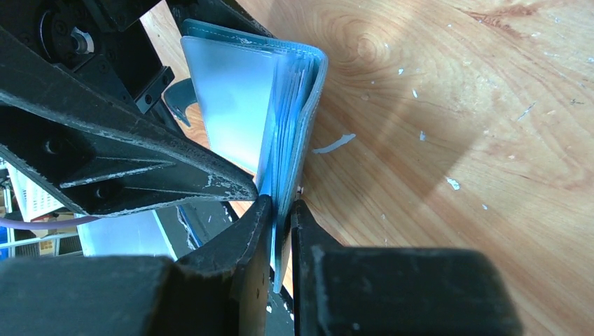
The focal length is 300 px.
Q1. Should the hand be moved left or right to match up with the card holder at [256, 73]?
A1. left

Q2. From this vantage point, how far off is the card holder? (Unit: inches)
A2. 6.5 inches

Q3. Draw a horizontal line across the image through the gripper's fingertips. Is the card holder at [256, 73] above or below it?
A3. above

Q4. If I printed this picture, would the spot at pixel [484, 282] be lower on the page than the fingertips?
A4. yes

